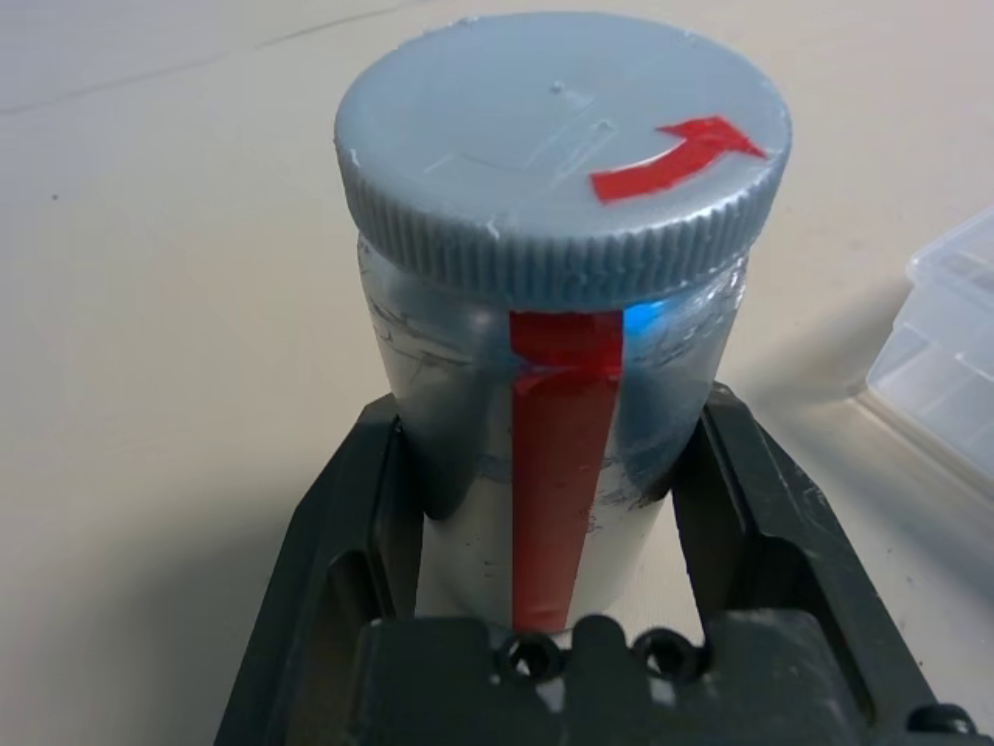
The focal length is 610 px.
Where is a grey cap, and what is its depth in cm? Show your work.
Location: (544, 162)
Opposite edges: (340, 161), (785, 161)
Span in pixels = 785 - 340 = 445 px
Actual span ≈ 4.7 cm
Depth = focal length * actual span / span in pixels = 610 * 4.7 / 445 = 6.4 cm
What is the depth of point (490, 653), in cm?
6.0
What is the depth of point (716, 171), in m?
0.063
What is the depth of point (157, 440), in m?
0.170
